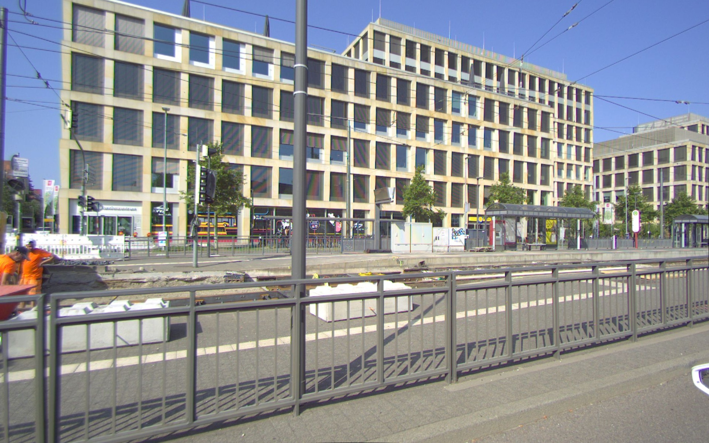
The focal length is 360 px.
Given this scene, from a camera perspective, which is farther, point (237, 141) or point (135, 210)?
point (237, 141)

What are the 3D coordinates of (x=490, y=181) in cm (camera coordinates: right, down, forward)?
(1767, -544, 4836)

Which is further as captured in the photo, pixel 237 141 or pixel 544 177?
pixel 544 177

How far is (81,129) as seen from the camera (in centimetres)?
2902

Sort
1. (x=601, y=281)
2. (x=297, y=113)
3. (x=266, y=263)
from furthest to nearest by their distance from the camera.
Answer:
(x=266, y=263) > (x=601, y=281) > (x=297, y=113)

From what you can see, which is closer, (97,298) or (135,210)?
(97,298)

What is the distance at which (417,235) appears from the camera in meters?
21.3

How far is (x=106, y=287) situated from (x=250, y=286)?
15.0 ft

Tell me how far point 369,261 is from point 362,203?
25.0 meters

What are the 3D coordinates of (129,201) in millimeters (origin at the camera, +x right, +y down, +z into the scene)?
(-19094, -1870, 30507)

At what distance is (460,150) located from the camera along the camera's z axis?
46.2m

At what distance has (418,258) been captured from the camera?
16.2 metres

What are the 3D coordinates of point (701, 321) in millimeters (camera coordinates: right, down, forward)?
(5192, 1405, 5479)

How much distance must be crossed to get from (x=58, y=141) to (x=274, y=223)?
58.6ft

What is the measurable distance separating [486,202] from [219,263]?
33.2m

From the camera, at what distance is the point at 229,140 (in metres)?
34.1

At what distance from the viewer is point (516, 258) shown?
1889 cm

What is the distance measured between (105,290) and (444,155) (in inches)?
1570

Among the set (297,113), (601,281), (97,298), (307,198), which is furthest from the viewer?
(307,198)

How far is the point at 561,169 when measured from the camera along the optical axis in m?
71.8

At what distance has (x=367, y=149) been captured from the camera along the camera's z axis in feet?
133

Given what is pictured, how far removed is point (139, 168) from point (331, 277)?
25474 millimetres

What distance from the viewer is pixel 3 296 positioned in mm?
4387
